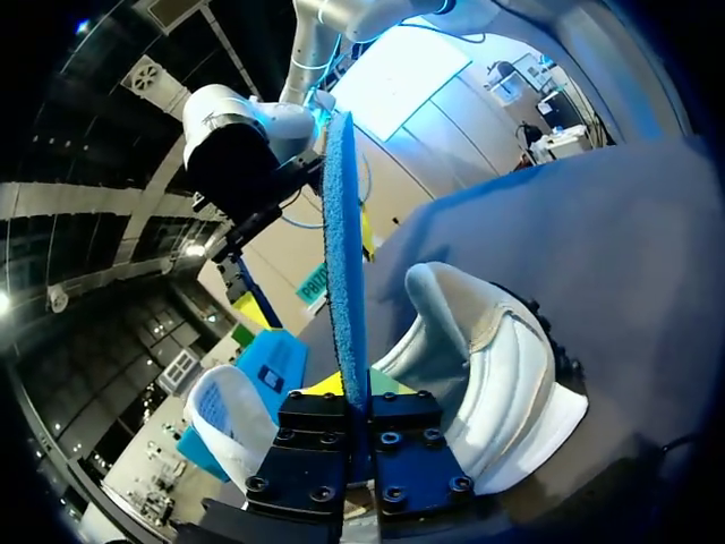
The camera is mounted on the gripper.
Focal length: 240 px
Is the shoe at (499, 363) at a shallower depth than the spot at pixel (477, 147)?
Answer:
Yep
In three-dimensional space, how far apart are the shoe at (499, 363) and the insole at (346, 261)? Use m.
Answer:
0.06 meters
Depth-wise, which is further back, the spot at pixel (359, 81) or the insole at (346, 261)?
Answer:
The spot at pixel (359, 81)
